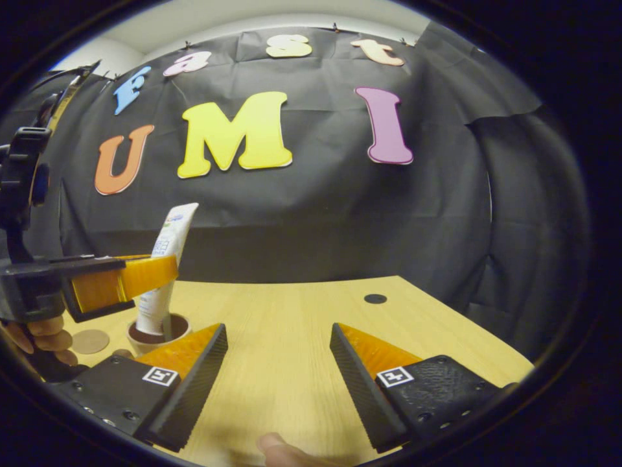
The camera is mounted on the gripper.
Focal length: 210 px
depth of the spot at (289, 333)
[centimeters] 31.0 centimetres
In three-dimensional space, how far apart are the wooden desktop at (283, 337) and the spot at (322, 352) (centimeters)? 7.3 centimetres
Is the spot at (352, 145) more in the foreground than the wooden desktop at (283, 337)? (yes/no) no
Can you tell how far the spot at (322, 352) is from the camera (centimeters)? 26.1 centimetres
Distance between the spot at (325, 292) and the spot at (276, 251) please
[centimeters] 18.9 centimetres
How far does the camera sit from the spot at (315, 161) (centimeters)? 54.8 centimetres
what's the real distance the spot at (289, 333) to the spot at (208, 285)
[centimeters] 31.1 centimetres
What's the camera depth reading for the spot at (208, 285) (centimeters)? 50.0 centimetres
